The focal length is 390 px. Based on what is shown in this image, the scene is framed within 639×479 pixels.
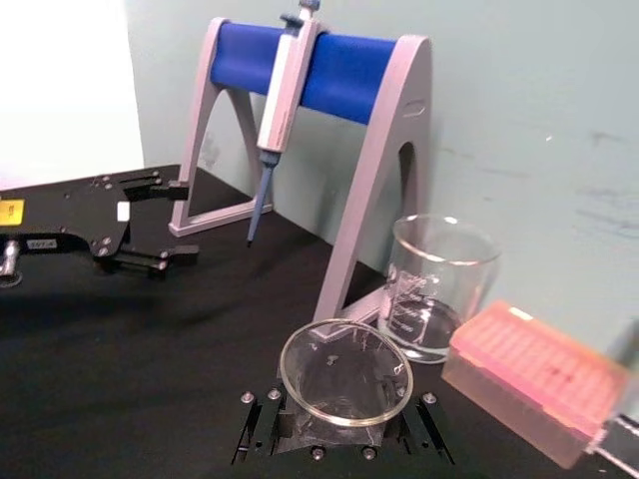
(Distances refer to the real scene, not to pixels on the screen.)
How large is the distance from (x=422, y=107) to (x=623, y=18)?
0.14m

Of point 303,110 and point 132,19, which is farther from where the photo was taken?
point 132,19

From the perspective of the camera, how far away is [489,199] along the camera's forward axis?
37.9 centimetres

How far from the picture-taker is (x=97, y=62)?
0.87m

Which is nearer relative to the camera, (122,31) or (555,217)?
(555,217)

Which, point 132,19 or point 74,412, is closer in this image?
point 74,412

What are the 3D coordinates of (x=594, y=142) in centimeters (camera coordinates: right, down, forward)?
(21.7, -7.6, 30.4)

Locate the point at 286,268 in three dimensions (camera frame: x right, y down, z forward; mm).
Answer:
(-39, 36, 494)

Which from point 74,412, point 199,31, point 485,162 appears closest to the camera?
point 74,412

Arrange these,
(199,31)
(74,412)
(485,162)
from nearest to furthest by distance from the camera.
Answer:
1. (74,412)
2. (485,162)
3. (199,31)

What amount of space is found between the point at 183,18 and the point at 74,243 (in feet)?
1.85

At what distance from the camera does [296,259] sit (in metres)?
0.52

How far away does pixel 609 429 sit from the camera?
0.32 metres

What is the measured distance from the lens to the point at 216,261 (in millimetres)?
492

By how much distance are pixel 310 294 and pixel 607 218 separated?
0.950ft

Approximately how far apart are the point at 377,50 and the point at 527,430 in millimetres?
326

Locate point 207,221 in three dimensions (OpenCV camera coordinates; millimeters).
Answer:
(-158, -27, 566)

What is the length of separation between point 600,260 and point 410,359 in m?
0.18

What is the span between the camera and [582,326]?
347mm

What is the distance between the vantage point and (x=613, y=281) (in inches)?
12.63

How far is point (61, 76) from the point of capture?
0.84m

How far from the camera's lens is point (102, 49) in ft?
2.85

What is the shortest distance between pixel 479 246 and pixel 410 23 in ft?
0.76
